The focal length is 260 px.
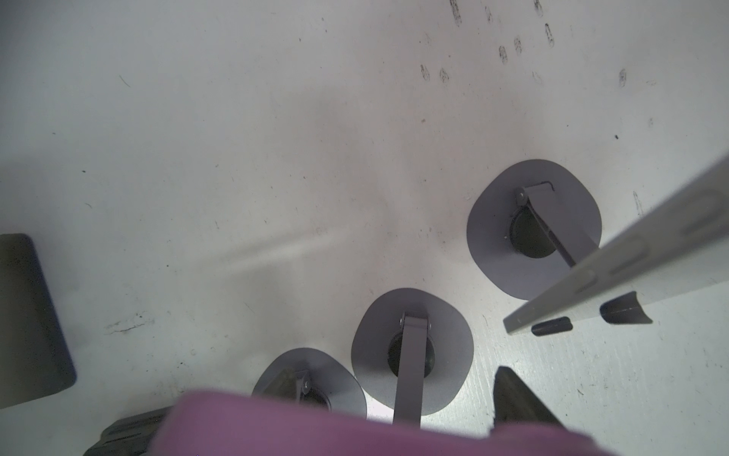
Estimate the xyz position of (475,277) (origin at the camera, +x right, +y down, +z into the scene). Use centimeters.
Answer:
(5.9, 2.4, 17.5)

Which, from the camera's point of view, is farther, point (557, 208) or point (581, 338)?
point (581, 338)

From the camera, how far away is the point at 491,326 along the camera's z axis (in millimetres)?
176

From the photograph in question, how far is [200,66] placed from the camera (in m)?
0.179

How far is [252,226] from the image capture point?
182mm

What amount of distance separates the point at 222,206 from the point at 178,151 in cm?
4.9

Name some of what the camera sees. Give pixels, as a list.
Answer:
- stand [534, 228]
- silver-edged phone [616, 268]

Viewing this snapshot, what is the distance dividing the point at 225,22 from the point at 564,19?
22.6cm

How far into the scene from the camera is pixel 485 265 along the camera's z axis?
174 millimetres

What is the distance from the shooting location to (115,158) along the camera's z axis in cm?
18.6

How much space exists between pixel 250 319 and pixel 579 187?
0.244 m

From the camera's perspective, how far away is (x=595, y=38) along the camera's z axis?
0.163m

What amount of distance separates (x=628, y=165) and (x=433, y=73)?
13.9 centimetres

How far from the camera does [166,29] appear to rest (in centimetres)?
17.9

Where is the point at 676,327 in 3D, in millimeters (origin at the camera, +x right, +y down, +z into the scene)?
(190, 54, 168)

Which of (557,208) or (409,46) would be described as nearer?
(557,208)

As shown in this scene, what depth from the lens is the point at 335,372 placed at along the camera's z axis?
0.184 meters
